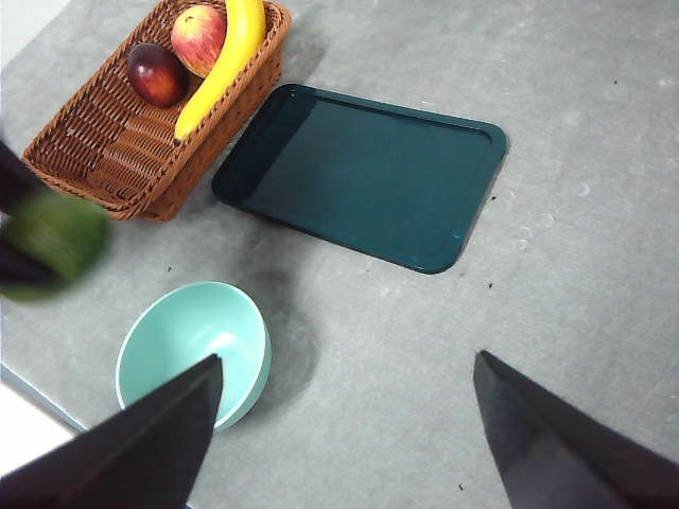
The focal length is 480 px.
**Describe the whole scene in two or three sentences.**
A brown woven basket holding a banana, a red and yellow fruit and a dark purple fruit sits at the upper left of a grey surface, next to an empty dark tray. A pale turquoise bowl stands nearer the camera, and dark gripper fingers reach in from the bottom edge. A blurry green object is at the left edge.

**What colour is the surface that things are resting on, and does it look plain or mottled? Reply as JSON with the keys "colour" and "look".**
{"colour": "grey", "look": "mottled"}

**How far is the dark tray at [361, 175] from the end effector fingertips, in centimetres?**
35.7

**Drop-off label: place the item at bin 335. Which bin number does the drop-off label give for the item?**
The label says the item goes in bin 335.

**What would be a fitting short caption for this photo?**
Gripper view of a tabletop scene

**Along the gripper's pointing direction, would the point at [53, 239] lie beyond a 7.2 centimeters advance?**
Yes.

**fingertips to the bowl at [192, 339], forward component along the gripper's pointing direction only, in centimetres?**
26.0

